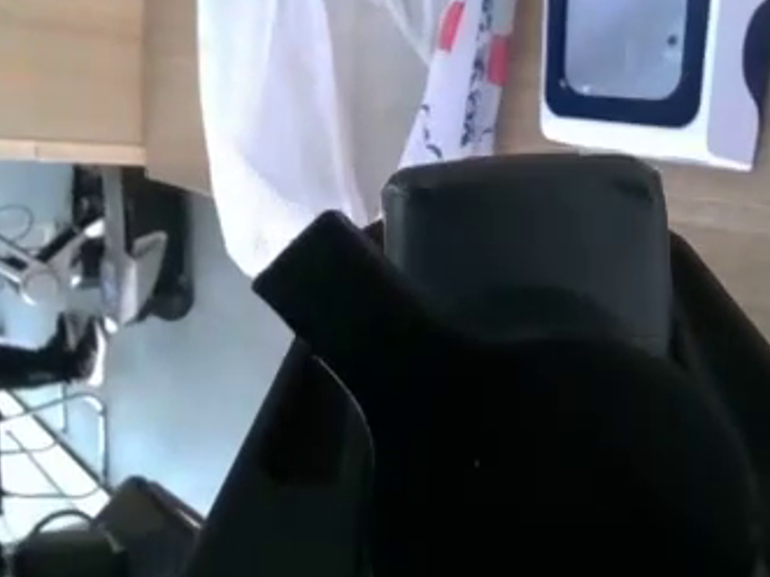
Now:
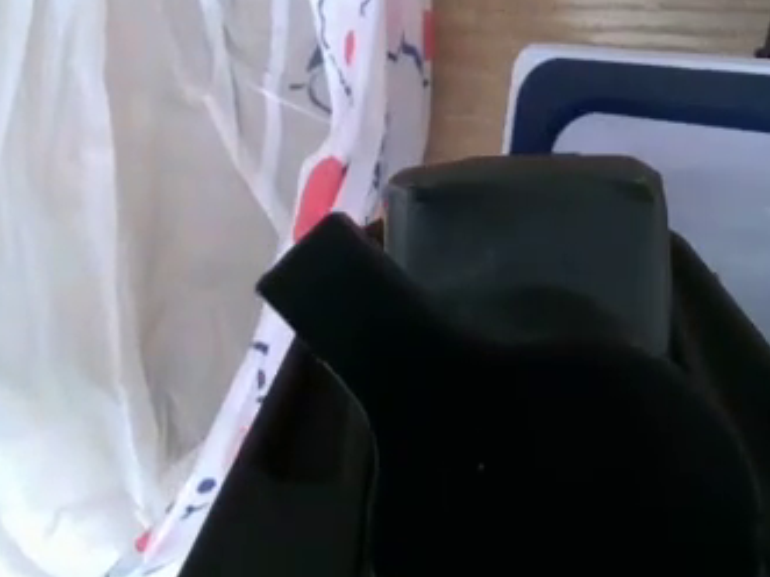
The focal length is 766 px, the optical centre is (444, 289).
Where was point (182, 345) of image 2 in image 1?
[382, 163]
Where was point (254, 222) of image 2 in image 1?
[419, 72]
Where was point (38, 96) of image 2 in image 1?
[288, 11]
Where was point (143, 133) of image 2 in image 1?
[348, 31]
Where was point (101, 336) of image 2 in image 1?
[332, 162]
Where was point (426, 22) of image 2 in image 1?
out of view
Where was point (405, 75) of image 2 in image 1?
out of view
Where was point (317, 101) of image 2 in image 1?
out of view
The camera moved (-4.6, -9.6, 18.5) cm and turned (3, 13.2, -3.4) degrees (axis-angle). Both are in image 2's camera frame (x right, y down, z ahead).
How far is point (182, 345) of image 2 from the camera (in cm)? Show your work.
In image 1: (382, 163)
Lens distortion: small
Corrected for the turn = (382, 163) rotated by (-3, -13.2, 3.4) degrees = (206, 190)
Shift in y = 190 - 345 = -155 px
Pixels from centre = 190 - 289 = -99 px
Depth = (focal length * move down - pixels from centre * move ahead) / shift = (766 * (-9.6) - (-99) * 18.5) / (-155) = (-7353.6 - (-1831.5)) / (-155) = -5522.1 / (-155) = 35.6 cm
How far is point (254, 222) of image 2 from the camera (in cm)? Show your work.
In image 1: (419, 72)
Lens distortion: small
Corrected for the turn = (419, 72) rotated by (-3, -13.2, 3.4) degrees = (252, 102)
Shift in y = 102 - 222 = -120 px
Pixels from centre = 102 - 289 = -187 px
Depth = (focal length * move down - pixels from centre * move ahead) / shift = (766 * (-9.6) - (-187) * 18.5) / (-120) = (-7353.6 - (-3459.5)) / (-120) = -3894.1 / (-120) = 32.5 cm
